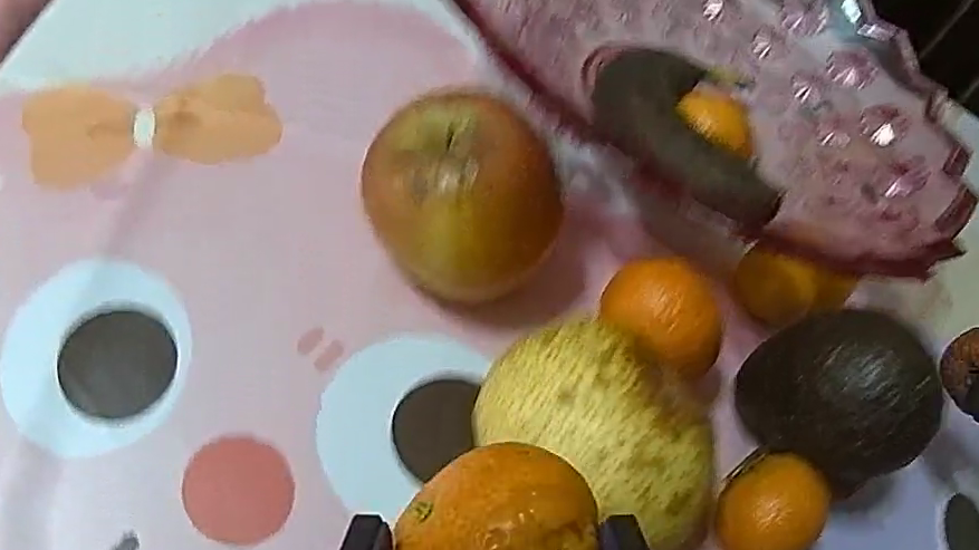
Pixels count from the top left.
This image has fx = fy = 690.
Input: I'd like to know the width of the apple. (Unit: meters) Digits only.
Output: 0.059
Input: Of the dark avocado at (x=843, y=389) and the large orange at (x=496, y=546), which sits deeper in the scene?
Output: dark avocado
